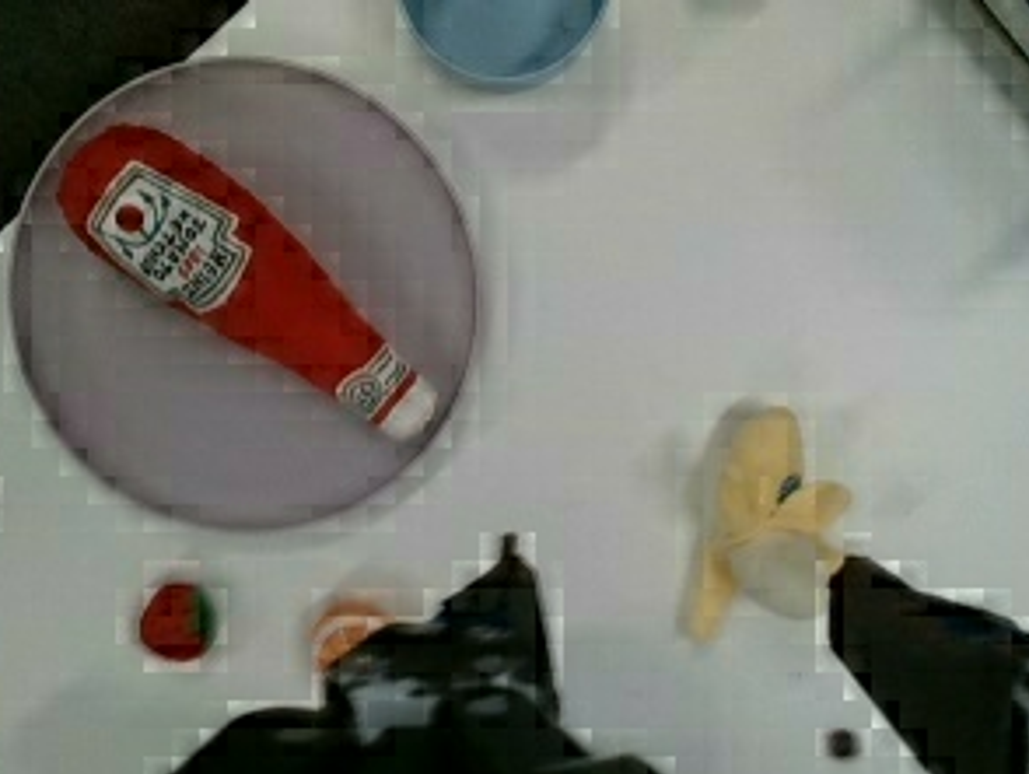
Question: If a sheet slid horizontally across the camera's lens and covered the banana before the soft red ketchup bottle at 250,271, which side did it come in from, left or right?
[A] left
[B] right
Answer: B

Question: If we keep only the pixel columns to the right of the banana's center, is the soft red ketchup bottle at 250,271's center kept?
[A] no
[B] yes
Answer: A

